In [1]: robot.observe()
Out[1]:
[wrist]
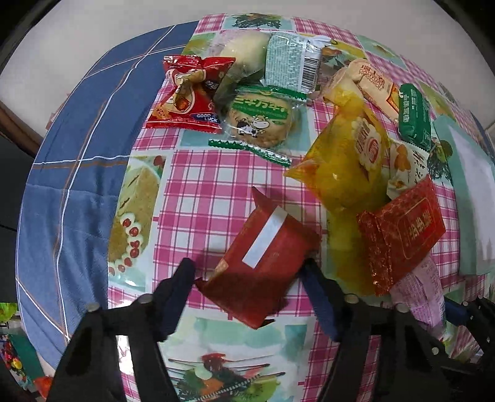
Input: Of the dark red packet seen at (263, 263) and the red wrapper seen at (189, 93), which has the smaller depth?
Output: The dark red packet
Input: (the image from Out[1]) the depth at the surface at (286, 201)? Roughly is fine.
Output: 0.14 metres
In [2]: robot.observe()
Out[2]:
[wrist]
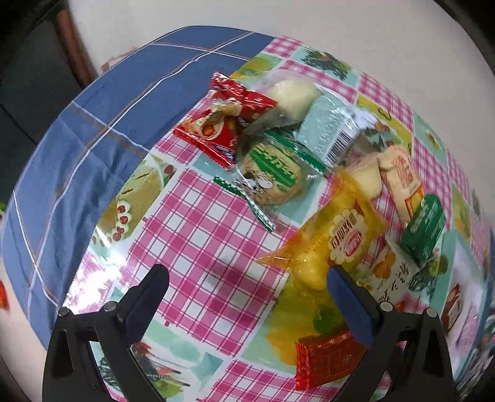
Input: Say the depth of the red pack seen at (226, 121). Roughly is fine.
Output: 0.15 metres
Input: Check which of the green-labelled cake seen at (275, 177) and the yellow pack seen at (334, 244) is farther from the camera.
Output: The green-labelled cake
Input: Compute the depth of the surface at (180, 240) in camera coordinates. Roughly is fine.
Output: 0.15 metres
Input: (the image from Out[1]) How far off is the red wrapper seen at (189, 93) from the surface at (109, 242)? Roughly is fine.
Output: 0.14 metres
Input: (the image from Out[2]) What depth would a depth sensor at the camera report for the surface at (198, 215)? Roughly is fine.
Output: 0.16 metres
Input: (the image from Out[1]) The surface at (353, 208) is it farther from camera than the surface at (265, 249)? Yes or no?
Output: Yes
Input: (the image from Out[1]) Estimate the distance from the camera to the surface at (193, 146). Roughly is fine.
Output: 0.15 metres
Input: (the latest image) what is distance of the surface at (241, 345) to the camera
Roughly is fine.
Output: 0.13 metres
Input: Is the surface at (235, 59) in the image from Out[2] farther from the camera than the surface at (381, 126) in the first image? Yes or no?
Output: Yes
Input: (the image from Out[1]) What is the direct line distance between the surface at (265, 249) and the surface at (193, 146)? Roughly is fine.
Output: 0.11 metres
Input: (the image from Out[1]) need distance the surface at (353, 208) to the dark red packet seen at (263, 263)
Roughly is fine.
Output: 0.09 metres
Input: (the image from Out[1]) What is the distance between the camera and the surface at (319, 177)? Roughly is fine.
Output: 0.11 metres
